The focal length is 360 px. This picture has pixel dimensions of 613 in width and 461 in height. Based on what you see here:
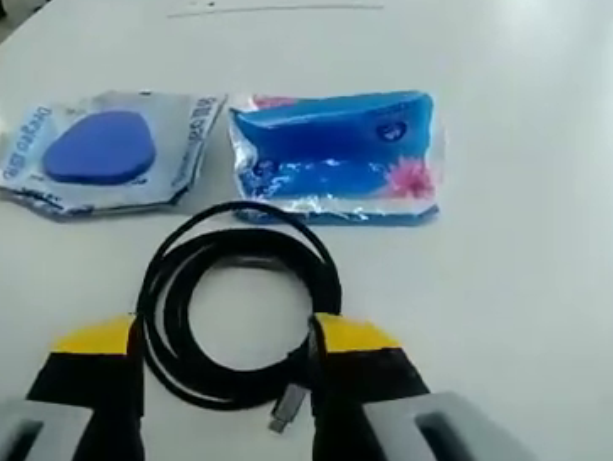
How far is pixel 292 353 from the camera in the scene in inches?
6.46

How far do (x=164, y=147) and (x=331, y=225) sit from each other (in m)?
0.135

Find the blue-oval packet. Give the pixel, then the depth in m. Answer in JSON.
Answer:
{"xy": [110, 152], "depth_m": 0.238}

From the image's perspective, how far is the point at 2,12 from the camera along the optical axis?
101.91 inches

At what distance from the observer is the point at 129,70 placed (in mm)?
321

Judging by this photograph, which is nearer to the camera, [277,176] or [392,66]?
[277,176]

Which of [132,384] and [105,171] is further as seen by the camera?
[105,171]

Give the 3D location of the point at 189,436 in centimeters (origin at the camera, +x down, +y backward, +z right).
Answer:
(10.5, -15.0, -5.0)

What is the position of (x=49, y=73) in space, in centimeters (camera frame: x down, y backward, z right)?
(-19.9, -34.3, -33.0)

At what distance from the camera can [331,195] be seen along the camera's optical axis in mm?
216

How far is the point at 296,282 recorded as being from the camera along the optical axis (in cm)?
19.5

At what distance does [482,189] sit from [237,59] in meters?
0.251

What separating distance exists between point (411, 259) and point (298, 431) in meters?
0.108

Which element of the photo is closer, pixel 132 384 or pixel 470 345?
pixel 132 384

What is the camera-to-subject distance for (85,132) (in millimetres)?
250

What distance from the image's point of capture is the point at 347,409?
0.242 ft

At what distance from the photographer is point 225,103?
0.831 ft

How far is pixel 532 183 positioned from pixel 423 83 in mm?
127
